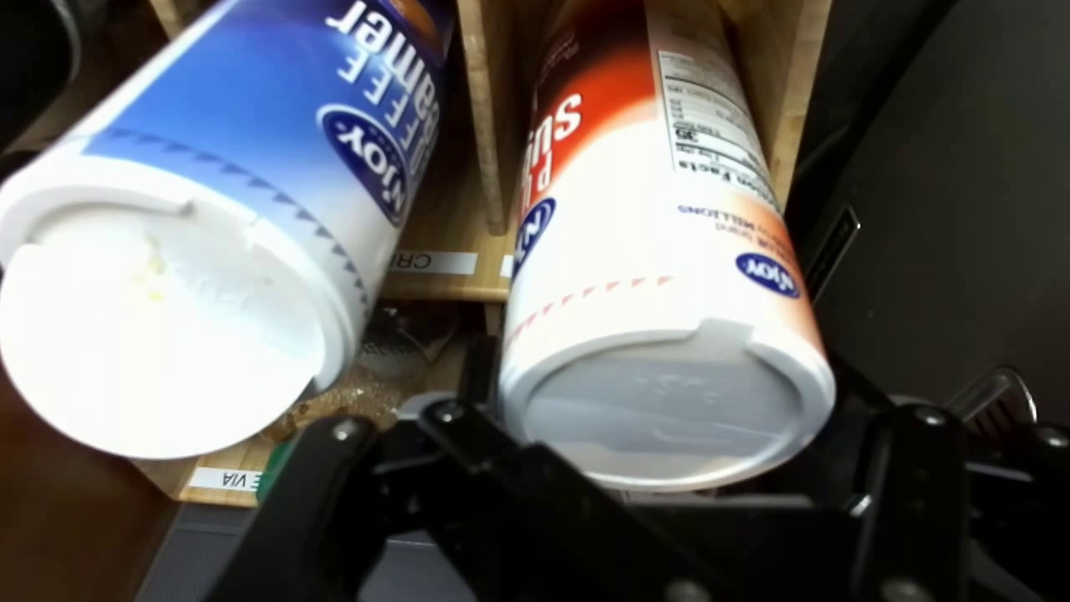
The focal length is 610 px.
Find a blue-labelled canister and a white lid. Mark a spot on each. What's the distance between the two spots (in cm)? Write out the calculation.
Blue-labelled canister: at (242, 227), depth ~ 11.7 cm
White lid: at (664, 400), depth ~ 13.1 cm
Offset across the image ~ 9.0 cm
Depth offset = 13.1 - 11.7 = 1.4 cm
Total distance = sqrt(offset across the image**2 + depth offset**2) = sqrt(9.0**2 + 1.4**2) = 9.1 cm
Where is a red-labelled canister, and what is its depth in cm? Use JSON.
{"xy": [664, 242], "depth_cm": 12.6}
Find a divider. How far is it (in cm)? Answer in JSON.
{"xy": [487, 126], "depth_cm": 21.2}
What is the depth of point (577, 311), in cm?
12.2
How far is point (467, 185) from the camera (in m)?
0.27
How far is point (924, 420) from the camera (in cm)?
11.8
